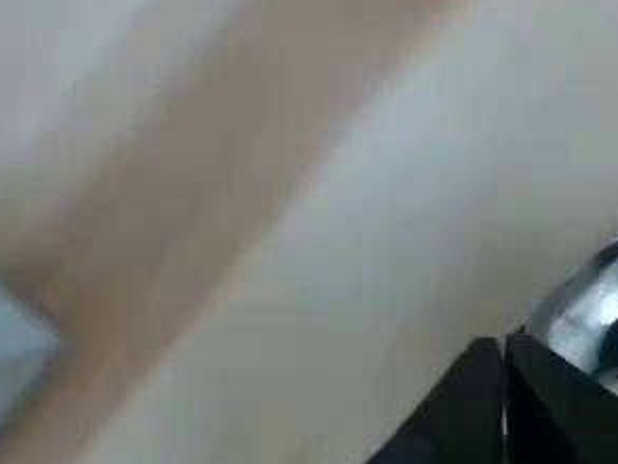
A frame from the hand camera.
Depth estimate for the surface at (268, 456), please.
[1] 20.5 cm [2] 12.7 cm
2
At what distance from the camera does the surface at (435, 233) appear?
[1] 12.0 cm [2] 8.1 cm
1
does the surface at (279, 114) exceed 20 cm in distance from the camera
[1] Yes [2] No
2
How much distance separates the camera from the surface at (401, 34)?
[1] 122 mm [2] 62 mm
1
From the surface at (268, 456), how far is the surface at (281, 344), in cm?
2.1 cm.
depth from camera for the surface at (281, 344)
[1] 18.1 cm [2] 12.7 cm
2
